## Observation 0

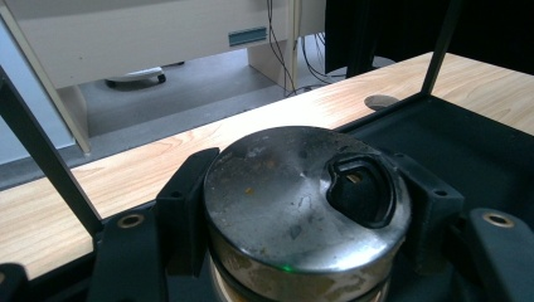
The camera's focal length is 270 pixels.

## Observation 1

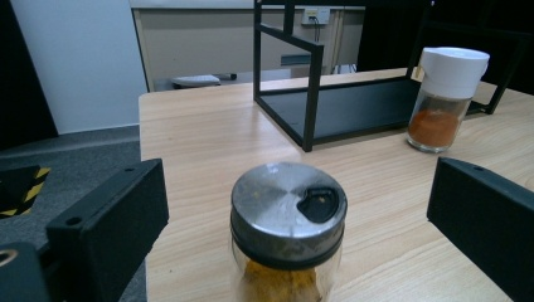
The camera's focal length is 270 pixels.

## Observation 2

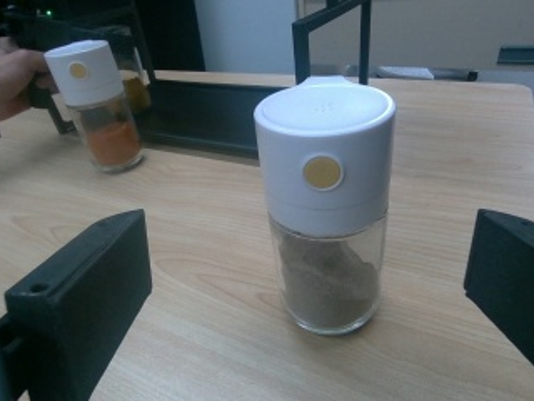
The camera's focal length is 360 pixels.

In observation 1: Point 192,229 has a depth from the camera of 251 mm.
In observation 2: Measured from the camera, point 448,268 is 253 mm away.
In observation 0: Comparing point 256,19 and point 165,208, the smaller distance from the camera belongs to point 165,208.
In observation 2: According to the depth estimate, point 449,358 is 199 mm from the camera.
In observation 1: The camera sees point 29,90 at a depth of 1329 mm.
